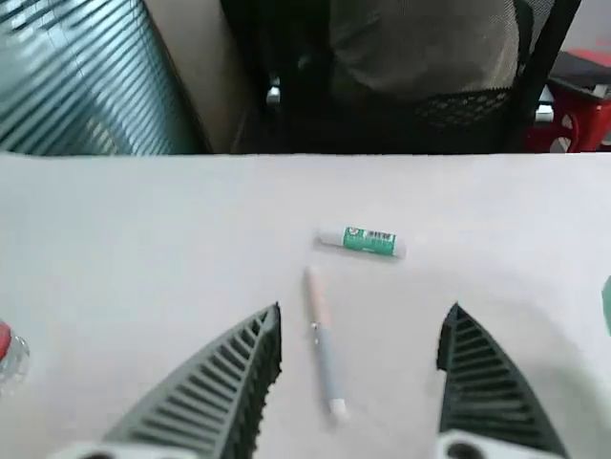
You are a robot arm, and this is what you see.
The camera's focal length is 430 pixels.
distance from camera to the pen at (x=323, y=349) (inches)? The depth is 12.4 inches.
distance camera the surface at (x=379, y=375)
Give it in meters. Close to 0.305 meters.
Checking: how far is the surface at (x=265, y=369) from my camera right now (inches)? Looks like 4.6 inches.
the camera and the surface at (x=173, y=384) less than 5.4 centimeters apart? no
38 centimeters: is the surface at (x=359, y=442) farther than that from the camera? no
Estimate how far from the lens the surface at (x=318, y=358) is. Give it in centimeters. 31.3 centimeters.
